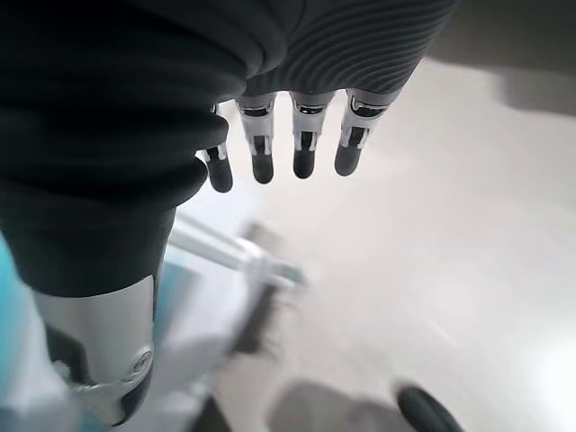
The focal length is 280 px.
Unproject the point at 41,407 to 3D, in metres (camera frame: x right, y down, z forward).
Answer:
(-0.311, 0.243, 0.346)

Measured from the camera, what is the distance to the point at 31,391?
0.33 metres

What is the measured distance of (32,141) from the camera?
3.6 cm

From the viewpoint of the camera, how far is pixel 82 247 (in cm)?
4.5

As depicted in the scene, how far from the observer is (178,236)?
436 millimetres

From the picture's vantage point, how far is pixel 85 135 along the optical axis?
0.122ft

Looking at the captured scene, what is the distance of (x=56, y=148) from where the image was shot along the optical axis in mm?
37

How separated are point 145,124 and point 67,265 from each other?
0.03 meters

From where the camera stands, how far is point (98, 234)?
0.148 ft

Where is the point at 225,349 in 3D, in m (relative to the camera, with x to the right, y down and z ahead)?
(-0.136, 0.302, 0.629)

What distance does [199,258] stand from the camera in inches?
19.00

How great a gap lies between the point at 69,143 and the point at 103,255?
2.0 centimetres

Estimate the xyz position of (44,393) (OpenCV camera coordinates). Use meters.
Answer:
(-0.305, 0.224, 0.344)

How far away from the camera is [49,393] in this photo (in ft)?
1.14
